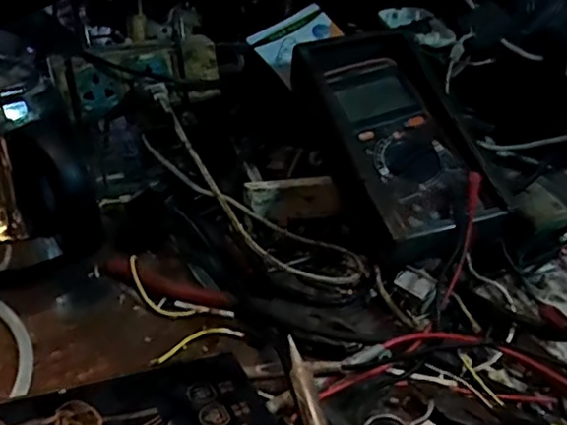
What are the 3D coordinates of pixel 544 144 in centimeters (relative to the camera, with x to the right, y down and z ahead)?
(23.8, -6.2, 57.7)

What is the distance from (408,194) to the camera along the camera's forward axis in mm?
494

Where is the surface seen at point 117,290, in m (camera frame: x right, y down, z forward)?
(-0.123, 0.058, 0.487)

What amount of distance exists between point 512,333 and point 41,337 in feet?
1.015

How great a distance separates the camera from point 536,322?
0.406 metres

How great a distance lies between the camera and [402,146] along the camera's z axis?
20.50 inches

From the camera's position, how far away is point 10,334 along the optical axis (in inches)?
17.29

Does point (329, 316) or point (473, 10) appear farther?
point (473, 10)

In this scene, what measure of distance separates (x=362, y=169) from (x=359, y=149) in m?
0.024

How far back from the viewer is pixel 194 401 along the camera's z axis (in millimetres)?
344

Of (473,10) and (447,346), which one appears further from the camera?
(473,10)

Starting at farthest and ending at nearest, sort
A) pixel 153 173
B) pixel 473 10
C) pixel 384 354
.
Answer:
pixel 473 10
pixel 153 173
pixel 384 354

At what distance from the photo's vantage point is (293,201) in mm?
559

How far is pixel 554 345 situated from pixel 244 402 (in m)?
0.201

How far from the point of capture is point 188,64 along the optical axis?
554mm

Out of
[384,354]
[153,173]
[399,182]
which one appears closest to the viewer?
[384,354]

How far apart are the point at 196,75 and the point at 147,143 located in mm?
89

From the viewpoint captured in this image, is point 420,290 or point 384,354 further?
point 420,290

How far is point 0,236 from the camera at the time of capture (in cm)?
49.2

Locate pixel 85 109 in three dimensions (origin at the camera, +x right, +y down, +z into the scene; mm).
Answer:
(-161, -84, 537)

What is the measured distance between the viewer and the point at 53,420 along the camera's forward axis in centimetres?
32.5

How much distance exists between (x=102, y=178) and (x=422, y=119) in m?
0.295

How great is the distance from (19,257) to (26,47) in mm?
166
